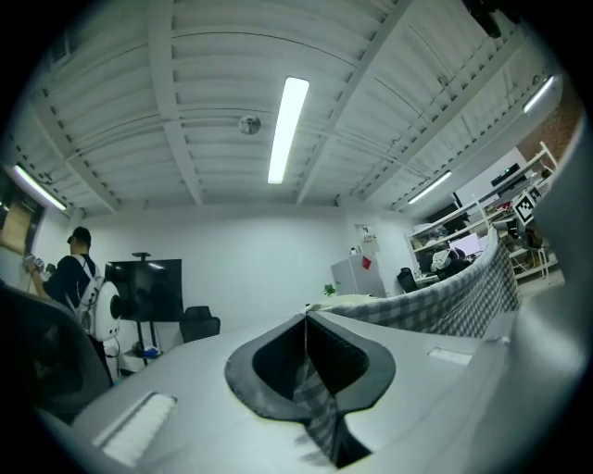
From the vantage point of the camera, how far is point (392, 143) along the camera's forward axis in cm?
159.3

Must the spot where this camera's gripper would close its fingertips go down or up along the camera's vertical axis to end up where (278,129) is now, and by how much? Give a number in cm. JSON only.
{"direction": "up", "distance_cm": 97.4}

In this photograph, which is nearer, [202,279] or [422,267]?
[202,279]

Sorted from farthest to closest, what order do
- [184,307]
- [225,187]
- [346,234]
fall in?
[346,234], [225,187], [184,307]

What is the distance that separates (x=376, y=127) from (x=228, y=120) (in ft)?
5.763

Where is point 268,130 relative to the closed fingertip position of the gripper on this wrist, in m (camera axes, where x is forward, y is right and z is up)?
(1.205, -0.349, 1.269)

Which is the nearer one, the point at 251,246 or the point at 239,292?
the point at 239,292

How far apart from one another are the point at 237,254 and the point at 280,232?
0.720 meters

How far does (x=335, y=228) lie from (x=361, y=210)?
2.408 ft

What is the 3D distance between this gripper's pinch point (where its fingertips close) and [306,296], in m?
1.979

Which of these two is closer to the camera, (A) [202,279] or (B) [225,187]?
(A) [202,279]

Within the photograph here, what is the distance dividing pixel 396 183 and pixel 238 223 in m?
3.230

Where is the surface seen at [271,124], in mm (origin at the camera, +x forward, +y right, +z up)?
(1250, -300, 1249)

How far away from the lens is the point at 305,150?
1.655 m

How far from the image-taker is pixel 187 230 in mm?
1754

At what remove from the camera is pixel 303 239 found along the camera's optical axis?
225.6 cm

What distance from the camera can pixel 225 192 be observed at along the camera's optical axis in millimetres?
2095

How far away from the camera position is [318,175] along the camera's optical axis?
214.2 cm

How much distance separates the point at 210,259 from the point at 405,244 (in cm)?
410.6

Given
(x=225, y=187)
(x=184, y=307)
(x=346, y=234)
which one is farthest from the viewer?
(x=346, y=234)

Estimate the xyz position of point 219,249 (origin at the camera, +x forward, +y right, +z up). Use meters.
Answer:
(1.810, -1.120, -0.145)

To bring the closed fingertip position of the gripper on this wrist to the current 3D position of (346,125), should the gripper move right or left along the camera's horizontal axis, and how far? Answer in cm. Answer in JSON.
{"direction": "right", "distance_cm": 56.9}

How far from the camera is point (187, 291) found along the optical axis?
1.483m

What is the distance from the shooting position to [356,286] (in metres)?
1.651

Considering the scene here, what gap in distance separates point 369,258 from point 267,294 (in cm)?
150.2

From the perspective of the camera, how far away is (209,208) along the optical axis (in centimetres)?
197.8

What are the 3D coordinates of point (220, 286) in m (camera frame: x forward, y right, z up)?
(1.642, -1.031, -0.623)
